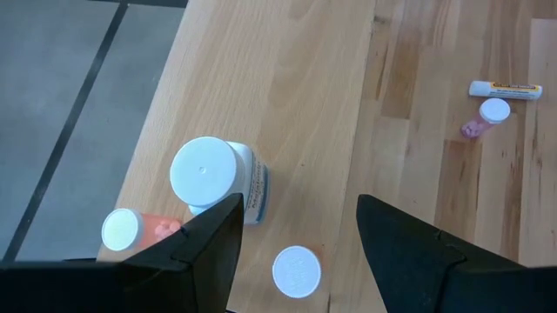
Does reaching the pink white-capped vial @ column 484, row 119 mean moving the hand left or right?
Confirmed: right.
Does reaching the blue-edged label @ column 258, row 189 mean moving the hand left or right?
Confirmed: left.
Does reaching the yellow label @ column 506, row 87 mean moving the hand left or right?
Confirmed: right.
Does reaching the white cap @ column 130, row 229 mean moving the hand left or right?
Confirmed: left.
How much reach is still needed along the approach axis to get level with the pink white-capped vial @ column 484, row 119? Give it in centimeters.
Something like 20.3 centimeters.
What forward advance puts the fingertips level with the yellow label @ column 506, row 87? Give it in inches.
I'd say 10.2 inches.
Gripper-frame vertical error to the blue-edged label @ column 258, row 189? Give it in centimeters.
Go 3.0 centimeters down.
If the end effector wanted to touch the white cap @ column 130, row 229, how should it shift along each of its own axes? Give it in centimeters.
Move 10.3 centimeters left, 4.5 centimeters down and 5.1 centimeters forward.
